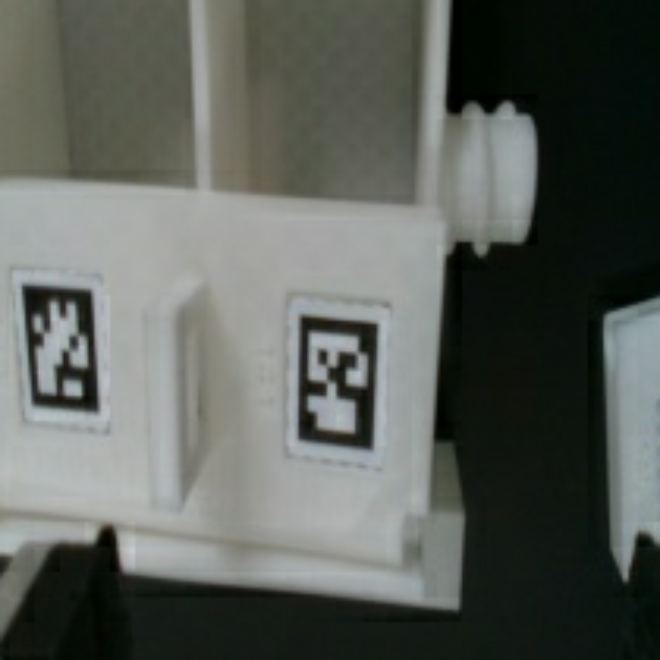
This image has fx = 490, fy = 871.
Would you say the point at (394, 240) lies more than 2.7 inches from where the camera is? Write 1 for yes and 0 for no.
1

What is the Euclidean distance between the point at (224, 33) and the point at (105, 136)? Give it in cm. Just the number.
6.0

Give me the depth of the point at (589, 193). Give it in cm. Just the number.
16.6

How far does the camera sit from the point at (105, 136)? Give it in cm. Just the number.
17.8

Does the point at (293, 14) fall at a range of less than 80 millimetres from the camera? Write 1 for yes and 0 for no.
0

